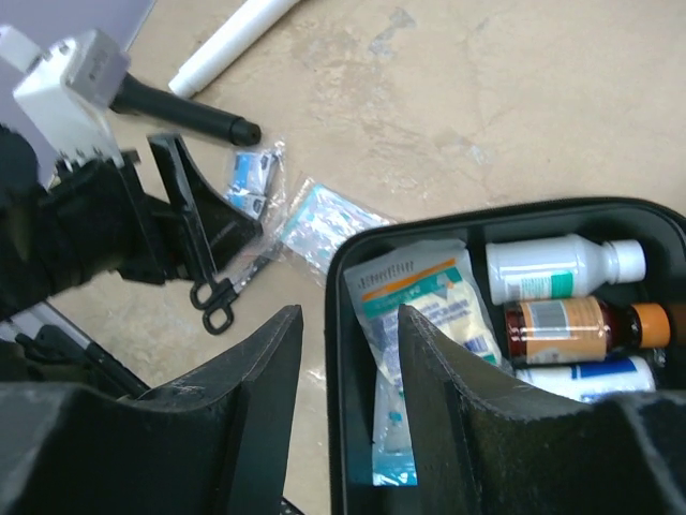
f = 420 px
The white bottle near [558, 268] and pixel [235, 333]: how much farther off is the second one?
approximately 128 millimetres
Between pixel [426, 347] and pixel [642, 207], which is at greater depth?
pixel [642, 207]
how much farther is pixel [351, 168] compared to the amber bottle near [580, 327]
approximately 136 millimetres
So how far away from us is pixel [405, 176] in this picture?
approximately 389 millimetres
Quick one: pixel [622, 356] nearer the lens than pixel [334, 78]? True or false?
true
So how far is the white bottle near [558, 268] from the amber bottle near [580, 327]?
approximately 41 millimetres
